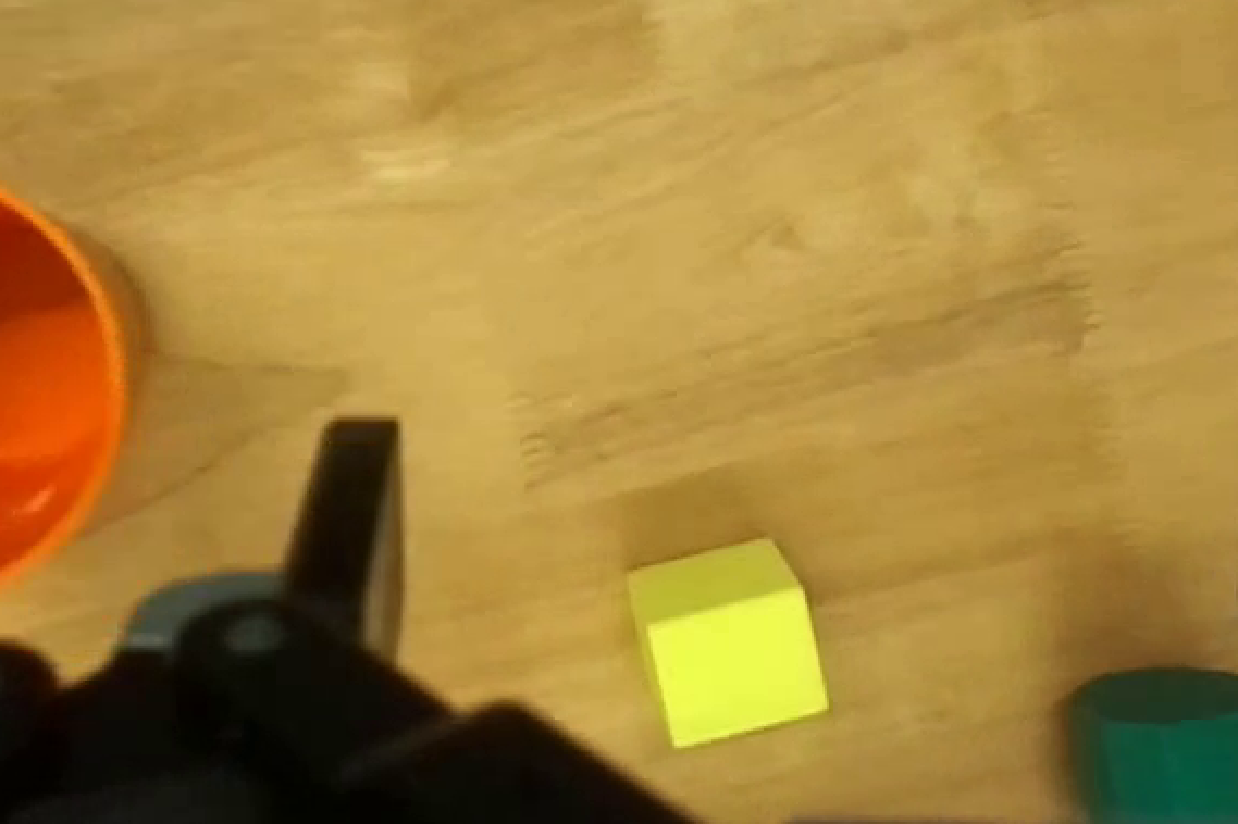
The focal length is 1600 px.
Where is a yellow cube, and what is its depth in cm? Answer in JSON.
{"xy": [736, 651], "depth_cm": 33.2}
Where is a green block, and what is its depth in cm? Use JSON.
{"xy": [1178, 755], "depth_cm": 33.2}
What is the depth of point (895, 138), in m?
0.36
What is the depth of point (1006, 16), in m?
0.36
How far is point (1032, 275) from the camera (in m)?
0.36
